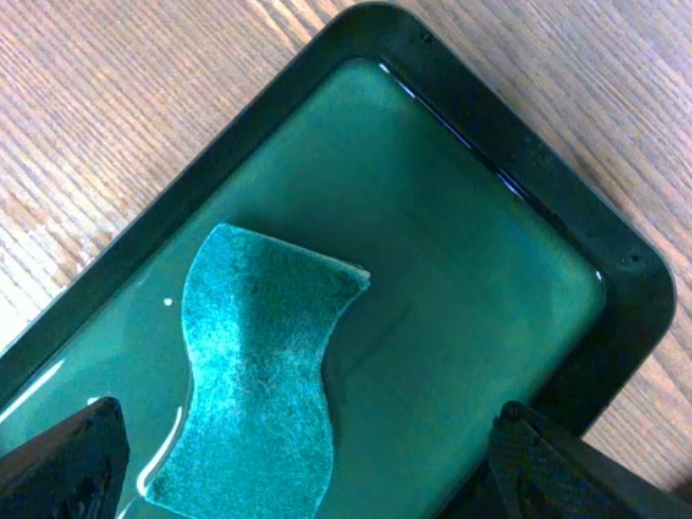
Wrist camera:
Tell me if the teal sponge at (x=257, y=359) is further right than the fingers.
No.

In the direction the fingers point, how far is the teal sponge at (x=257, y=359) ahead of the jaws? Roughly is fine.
Along the gripper's pointing direction, the teal sponge at (x=257, y=359) lies ahead of the fingertips by 0.08 m.

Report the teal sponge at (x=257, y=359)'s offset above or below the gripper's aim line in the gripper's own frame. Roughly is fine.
The up/down move of the end effector in its own frame that lines it up with the teal sponge at (x=257, y=359) is 0.05 m down.

